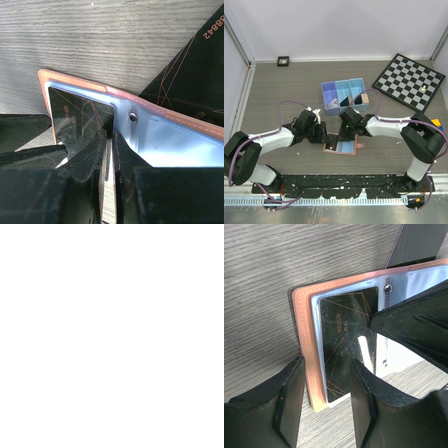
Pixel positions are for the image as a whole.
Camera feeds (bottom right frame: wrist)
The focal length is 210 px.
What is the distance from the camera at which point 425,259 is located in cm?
18.5

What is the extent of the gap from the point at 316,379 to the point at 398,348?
3.38 inches

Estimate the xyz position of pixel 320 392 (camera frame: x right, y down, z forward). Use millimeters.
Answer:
(-13, 47, 170)

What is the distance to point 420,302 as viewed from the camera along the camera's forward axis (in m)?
0.132

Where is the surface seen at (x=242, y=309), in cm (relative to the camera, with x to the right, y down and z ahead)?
(-5.4, -1.5, 11.6)

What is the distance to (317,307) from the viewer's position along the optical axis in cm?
13.7

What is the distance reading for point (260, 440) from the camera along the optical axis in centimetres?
6.0

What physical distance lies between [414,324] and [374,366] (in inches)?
2.54

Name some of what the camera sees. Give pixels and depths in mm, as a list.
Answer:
- credit card [346, 332]: 159 mm

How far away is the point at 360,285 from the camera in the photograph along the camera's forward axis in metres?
0.152

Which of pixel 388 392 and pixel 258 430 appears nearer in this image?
pixel 258 430

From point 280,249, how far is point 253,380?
0.085 m

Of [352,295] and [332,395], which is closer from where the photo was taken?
[352,295]

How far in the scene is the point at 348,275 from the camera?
14.7cm

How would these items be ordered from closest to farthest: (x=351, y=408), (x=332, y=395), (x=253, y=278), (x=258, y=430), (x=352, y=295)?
(x=258, y=430) → (x=253, y=278) → (x=352, y=295) → (x=332, y=395) → (x=351, y=408)

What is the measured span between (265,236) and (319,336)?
0.234 feet

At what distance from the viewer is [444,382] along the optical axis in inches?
11.89

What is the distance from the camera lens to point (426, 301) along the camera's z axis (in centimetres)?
12.9
